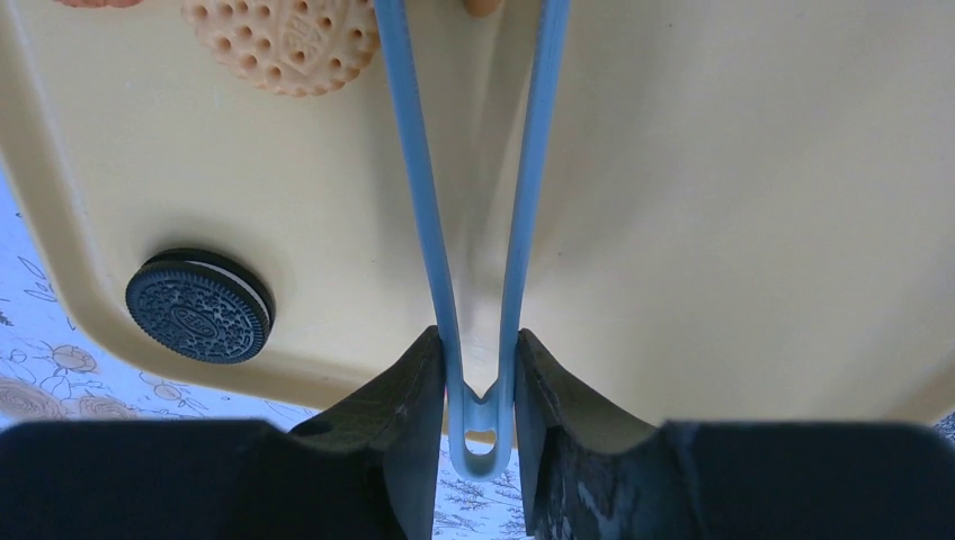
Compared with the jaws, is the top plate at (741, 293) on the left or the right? Right
